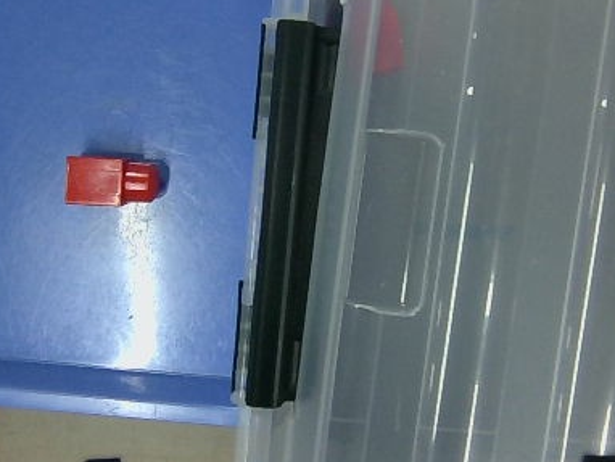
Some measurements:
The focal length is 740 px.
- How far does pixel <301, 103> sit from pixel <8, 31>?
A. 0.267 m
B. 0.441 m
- A
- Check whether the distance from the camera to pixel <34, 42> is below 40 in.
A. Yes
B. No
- A
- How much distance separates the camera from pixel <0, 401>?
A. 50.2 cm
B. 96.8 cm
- A
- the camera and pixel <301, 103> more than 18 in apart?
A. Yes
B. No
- B
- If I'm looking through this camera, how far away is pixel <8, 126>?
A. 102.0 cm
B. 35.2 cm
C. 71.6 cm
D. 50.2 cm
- D
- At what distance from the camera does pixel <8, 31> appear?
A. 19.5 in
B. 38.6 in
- A
